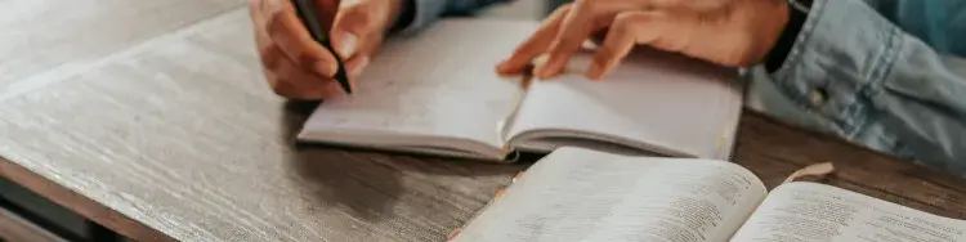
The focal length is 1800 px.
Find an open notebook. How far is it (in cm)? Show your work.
Location: (523, 108)
Opposite edges: (326, 101), (739, 108)
Apparent span = √((739 − 326)² + (108 − 101)²) = 413 px
Physical span ≈ 27.5 cm
Distance from the camera = focal length × physical span / apparent span = 1800 × 27.5 / 413 = 119.9 cm
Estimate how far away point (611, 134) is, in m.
1.156
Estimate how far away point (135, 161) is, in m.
1.156
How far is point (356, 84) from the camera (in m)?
1.240
